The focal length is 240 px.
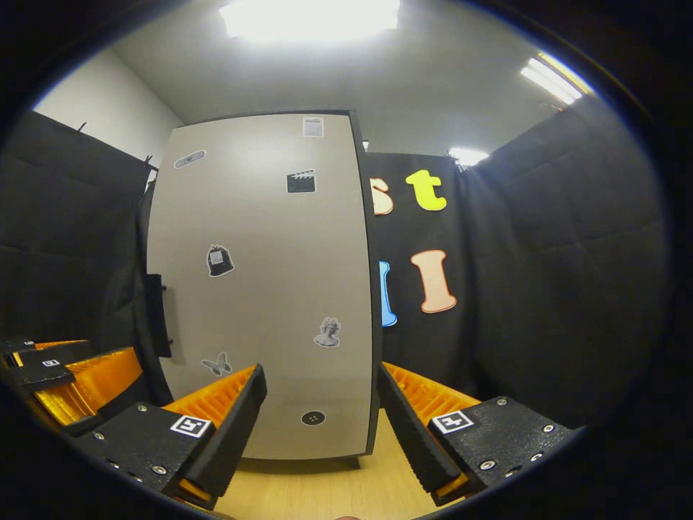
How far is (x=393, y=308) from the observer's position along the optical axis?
35.83 inches

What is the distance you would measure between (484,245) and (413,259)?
37.2 centimetres

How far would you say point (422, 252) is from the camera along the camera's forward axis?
99.9 cm

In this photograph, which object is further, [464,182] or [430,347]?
[464,182]

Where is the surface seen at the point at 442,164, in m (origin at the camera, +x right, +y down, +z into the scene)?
(0.591, -0.647, 1.208)

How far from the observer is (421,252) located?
3.278ft

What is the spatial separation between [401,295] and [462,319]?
323 mm

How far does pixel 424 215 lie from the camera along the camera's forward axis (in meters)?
1.066

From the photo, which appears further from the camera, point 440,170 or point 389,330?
point 440,170

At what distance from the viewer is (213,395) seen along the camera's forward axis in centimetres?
7.4

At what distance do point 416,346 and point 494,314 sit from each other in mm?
390

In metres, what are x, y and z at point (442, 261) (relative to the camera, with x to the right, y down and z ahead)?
(0.439, 0.007, 0.990)

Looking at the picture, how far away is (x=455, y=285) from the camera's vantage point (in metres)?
0.958

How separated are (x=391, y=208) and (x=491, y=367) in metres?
0.958

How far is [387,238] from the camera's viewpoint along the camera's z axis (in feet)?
3.309

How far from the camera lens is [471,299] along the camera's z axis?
94.5 cm

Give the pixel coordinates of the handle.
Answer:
[156,315]
